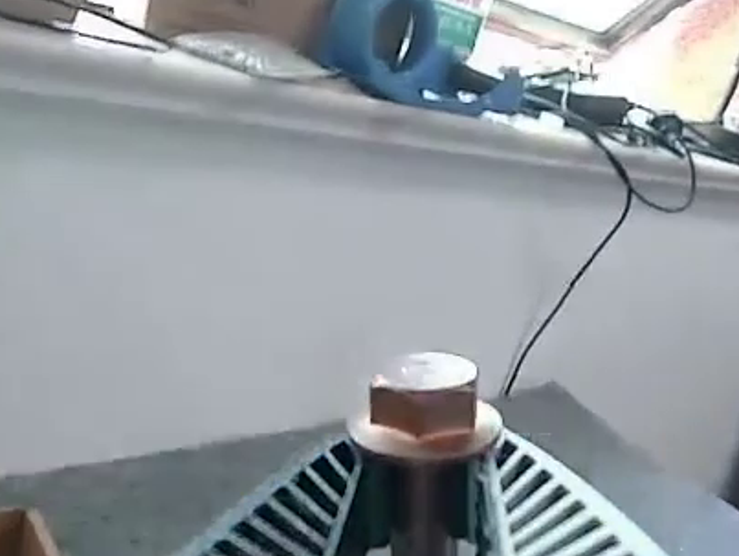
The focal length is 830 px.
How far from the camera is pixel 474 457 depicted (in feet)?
0.362

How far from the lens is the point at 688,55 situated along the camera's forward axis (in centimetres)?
122.5

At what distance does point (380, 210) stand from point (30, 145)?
0.245 metres

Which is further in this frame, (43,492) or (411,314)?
(411,314)

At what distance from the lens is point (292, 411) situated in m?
0.623

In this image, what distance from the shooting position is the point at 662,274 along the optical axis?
35.31 inches

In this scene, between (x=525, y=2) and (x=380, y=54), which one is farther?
(x=525, y=2)

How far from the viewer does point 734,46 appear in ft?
4.195

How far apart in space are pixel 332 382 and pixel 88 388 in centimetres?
19.0

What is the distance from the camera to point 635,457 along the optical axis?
2.514ft

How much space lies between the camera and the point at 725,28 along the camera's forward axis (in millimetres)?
1252

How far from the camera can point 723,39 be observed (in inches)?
49.51

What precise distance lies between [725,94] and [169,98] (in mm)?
1092

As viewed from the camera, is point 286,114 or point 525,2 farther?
point 525,2

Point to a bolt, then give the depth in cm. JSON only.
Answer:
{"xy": [422, 399], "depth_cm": 10.9}

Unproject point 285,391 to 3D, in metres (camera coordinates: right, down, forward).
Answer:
(-0.061, 0.083, 0.610)

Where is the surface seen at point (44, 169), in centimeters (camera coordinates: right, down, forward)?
(-16.8, -5.6, 44.9)

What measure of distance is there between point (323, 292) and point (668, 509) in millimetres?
351
